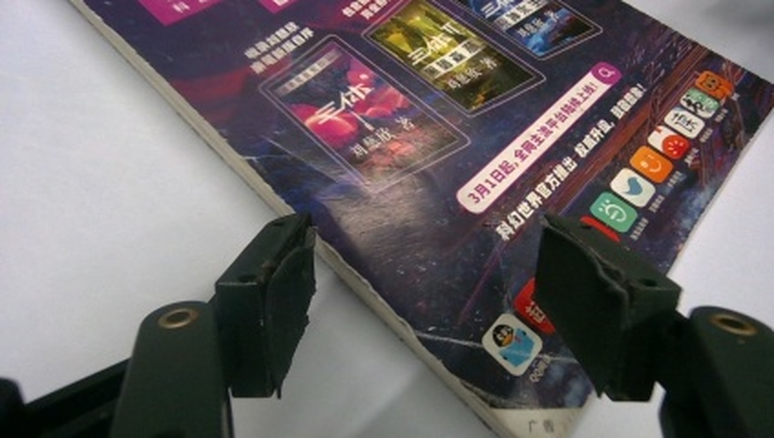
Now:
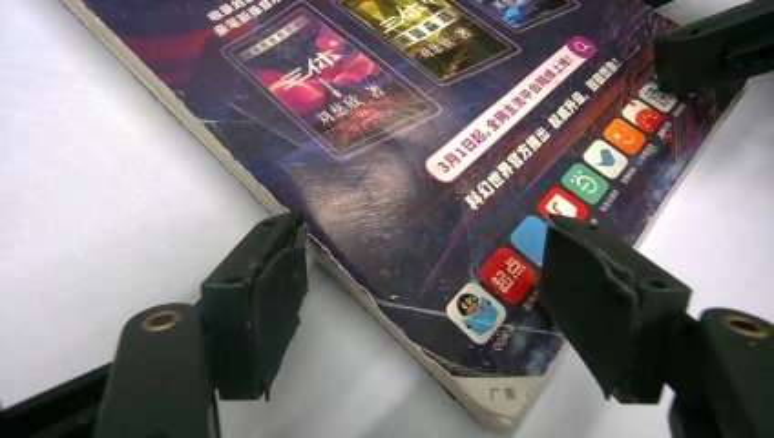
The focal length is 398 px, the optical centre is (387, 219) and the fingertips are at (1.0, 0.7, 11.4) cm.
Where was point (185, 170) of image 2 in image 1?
[228, 205]
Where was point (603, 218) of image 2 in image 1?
[635, 246]
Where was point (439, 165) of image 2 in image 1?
[469, 196]
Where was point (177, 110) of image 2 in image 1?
[220, 147]
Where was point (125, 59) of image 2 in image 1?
[170, 98]
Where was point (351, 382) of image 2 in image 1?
[389, 412]
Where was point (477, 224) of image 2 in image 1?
[509, 255]
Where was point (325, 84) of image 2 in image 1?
[358, 118]
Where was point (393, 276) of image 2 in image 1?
[430, 308]
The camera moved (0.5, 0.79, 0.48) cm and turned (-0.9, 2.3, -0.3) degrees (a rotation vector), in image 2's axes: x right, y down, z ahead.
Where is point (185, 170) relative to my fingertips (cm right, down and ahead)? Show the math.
In image 1: (228, 205)
Lens distortion: small
Without the rotation = (228, 205) rotated by (0.9, -2.3, 0.3) degrees = (209, 198)
Shift in y = 198 - 170 = 28 px
Pixels from centre = 198 - 219 = -21 px
Depth = (focal length * move down - pixels from centre * move ahead) / shift = (398 * 0.79 - (-21) * 0.48) / 28 = (314.42 - (-10.08)) / 28 = 324.5 / 28 = 11.6 cm
Right of the camera = (x - centre x) * depth / focal length = (185 - 387) * 11.6 / 398 = -5.9 cm
Down from the camera = (y - centre y) * depth / focal length = (170 - 219) * 11.6 / 398 = -1.4 cm
From the fingertips = (right, down, depth) - fingertips = (-5.9, -1.4, 11.6) - (1.0, 0.7, 11.4) = (-6.9, -2.1, 0.2) cm
Between the fingers? no
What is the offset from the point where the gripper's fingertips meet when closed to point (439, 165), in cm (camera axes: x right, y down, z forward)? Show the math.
In image 1: (469, 196)
Lens distortion: small
Without the rotation = (469, 196) rotated by (0.9, -2.3, 0.3) degrees = (453, 190)
Shift in y = 190 - 165 = 25 px
Pixels from centre = 190 - 219 = -29 px
Depth = (focal length * move down - pixels from centre * move ahead) / shift = (398 * 0.79 - (-29) * 0.48) / 25 = (314.42 - (-13.92)) / 25 = 328.34 / 25 = 13.1 cm
Right of the camera = (x - centre x) * depth / focal length = (439 - 387) * 13.1 / 398 = 1.7 cm
Down from the camera = (y - centre y) * depth / focal length = (165 - 219) * 13.1 / 398 = -1.8 cm
From the fingertips = (right, down, depth) - fingertips = (1.7, -1.8, 13.1) - (1.0, 0.7, 11.4) = (0.7, -2.5, 1.7) cm
Between the fingers? no
